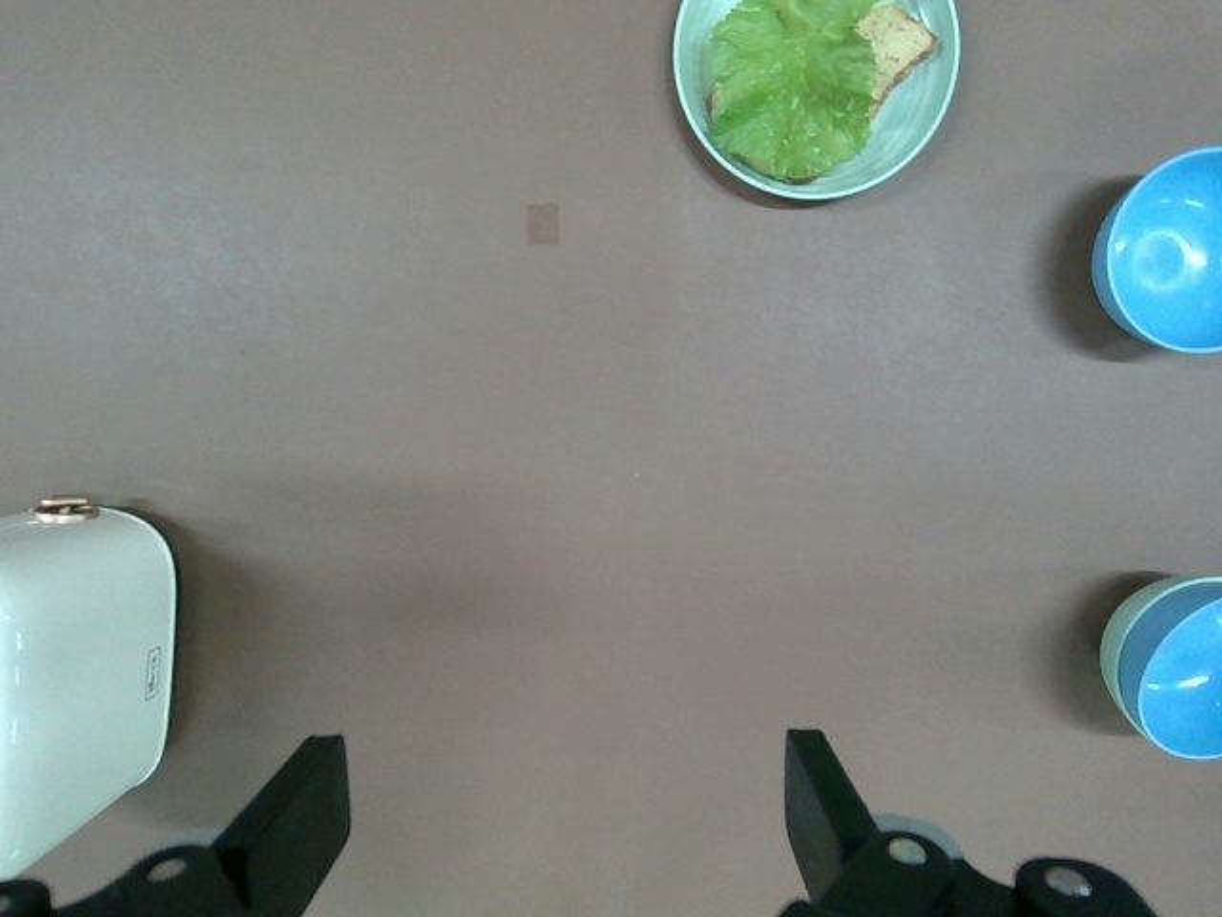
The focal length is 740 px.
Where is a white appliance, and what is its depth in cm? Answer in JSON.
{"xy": [86, 572], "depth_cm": 49.8}
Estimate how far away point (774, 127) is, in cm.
50.4
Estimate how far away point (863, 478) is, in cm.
56.8
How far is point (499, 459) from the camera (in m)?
0.573
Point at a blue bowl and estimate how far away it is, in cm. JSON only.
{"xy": [1156, 266], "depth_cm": 52.5}
